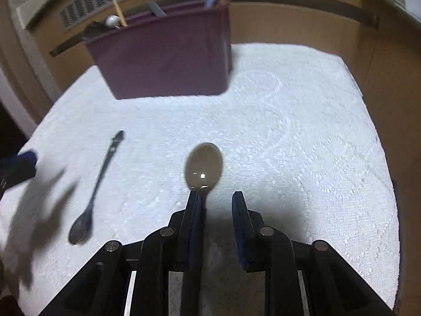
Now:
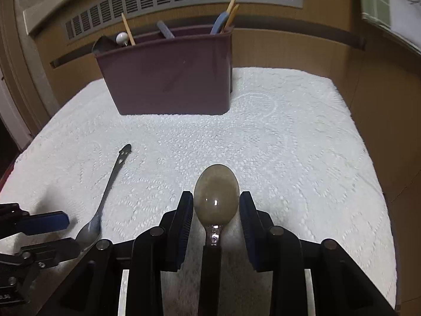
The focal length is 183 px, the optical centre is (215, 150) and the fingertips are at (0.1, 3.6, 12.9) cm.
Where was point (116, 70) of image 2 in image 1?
[107, 54]
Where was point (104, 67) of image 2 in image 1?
[95, 52]
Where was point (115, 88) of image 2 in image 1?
[108, 73]
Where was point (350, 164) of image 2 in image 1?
[360, 155]
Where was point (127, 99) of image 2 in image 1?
[121, 83]
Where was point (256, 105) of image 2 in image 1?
[258, 84]
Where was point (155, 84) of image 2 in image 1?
[147, 66]
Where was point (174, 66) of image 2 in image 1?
[166, 45]
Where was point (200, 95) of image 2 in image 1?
[194, 75]
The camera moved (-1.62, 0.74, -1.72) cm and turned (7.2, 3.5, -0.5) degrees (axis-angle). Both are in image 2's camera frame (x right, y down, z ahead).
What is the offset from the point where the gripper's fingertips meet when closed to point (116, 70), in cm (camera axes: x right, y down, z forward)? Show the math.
In image 1: (107, 54)
Lens distortion: too large to triangulate
Depth ≈ 20.1 cm
Right of the camera ≈ -13.3 cm
Down from the camera ≈ -10.7 cm
From the fingertips = (right, down, depth) − fingertips = (-13.3, -10.7, 20.1) − (0.1, 3.6, 12.9) = (-13.4, -14.3, 7.2) cm
Is that point where the fingertips would close? no
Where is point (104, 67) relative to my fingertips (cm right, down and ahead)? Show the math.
In image 1: (95, 52)
Lens distortion: too large to triangulate
Depth ≈ 19.8 cm
Right of the camera ≈ -15.4 cm
Down from the camera ≈ -11.4 cm
From the fingertips = (right, down, depth) − fingertips = (-15.4, -11.4, 19.8) − (0.1, 3.6, 12.9) = (-15.5, -15.0, 6.9) cm
Is that point where the fingertips would close? no
